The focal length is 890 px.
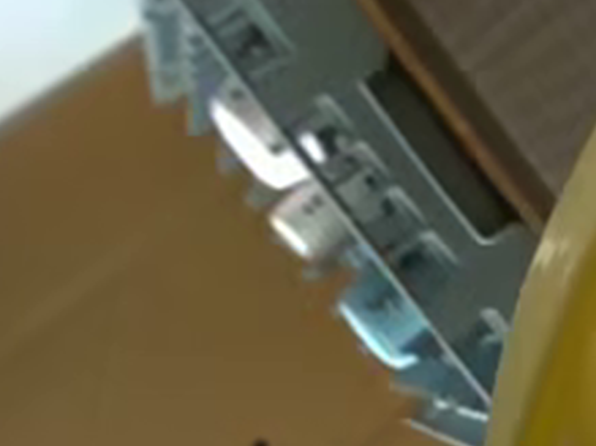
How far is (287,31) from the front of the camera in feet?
2.039

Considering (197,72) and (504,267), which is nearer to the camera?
(504,267)

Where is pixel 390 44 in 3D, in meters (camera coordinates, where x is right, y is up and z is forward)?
(0.066, 0.125, 0.618)

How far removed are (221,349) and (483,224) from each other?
629mm

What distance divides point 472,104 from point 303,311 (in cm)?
66.9

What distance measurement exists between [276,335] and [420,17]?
71.3 cm

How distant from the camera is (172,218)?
118.9cm

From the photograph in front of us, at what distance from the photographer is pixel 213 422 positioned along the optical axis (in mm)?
1185

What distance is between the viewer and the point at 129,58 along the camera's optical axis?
1.187 meters

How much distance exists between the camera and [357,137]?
62.0 cm

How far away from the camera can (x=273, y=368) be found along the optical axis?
3.913 ft

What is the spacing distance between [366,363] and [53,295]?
404mm

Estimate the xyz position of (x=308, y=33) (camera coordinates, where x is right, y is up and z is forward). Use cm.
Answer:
(1.0, 13.2, 62.2)

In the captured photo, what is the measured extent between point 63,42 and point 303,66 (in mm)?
533

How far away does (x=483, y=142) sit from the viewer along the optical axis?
1.938 feet

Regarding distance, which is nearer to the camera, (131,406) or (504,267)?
(504,267)

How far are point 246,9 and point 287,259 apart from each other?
1.989 feet

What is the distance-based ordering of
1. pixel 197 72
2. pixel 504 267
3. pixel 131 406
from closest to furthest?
pixel 504 267, pixel 197 72, pixel 131 406

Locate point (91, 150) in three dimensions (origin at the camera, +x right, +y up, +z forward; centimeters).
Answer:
(-25.3, 9.2, 118.4)

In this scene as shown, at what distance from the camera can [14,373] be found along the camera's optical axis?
1.169 m

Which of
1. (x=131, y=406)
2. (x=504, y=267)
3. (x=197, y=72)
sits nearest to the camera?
(x=504, y=267)

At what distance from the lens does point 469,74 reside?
1.758 ft
